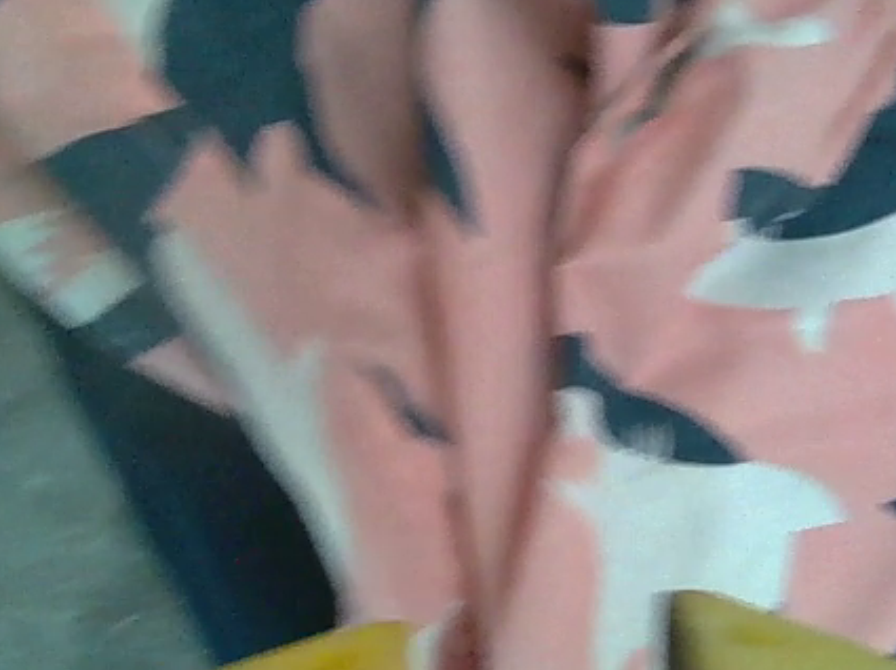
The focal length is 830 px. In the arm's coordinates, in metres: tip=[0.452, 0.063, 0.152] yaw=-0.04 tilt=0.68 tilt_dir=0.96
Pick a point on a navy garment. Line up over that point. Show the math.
Navy garment: at (222, 521)
Going straight down, the gripper lands at: (405, 559)
Offset right in the image ≈ -0.029 m
Offset up in the image ≈ 0.002 m
Image right, in the arm's axes = (cos(yaw), sin(yaw)) = (cos(-0.04), sin(-0.04)) = (0.999, -0.040)
Image up, in the arm's axes = (-sin(yaw), cos(yaw)) = (0.040, 0.999)
Move = offset right × image right + offset up × image up = -0.029 × (0.999, -0.040) + 0.002 × (0.040, 0.999) = (-0.029, 0.003) m
Goal = tip + move = (0.452, 0.063) + (-0.029, 0.003) = (0.423, 0.066) m
Distance to move = √((-0.029)² + 0.003²) = 0.029 m
Lined up before the move (within 0.02 m)? 0.029 ≥ 0.02, so no
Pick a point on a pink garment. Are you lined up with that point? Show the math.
Pink garment: at (705, 245)
Going straight down, the gripper lands at: (405, 559)
Offset right in the image ≈ 0.060 m
Offset up in the image ≈ 0.059 m
Image right, in the arm's axes = (cos(yaw), sin(yaw)) = (cos(-0.04), sin(-0.04)) = (0.999, -0.040)
Image up, in the arm's axes = (-sin(yaw), cos(yaw)) = (0.040, 0.999)
Move = offset right × image right + offset up × image up = 0.060 × (0.999, -0.040) + 0.059 × (0.040, 0.999) = (0.062, 0.057) m
Goal = tip + move = (0.452, 0.063) + (0.062, 0.057) = (0.514, 0.120) m
Distance to move = √(0.062² + 0.057²) = 0.084 m
Lined up (within 0.02 m)? 0.084 ≥ 0.02, so no
